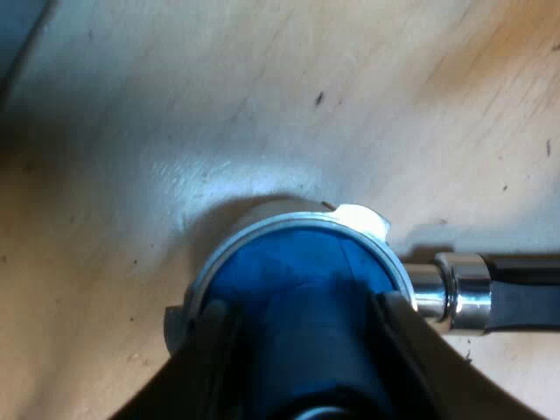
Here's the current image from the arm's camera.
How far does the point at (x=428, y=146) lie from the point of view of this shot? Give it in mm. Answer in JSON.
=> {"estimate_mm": 177}
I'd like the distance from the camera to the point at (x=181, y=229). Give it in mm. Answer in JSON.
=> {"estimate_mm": 161}
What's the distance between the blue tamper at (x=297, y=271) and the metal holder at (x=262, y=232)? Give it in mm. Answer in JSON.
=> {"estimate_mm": 13}
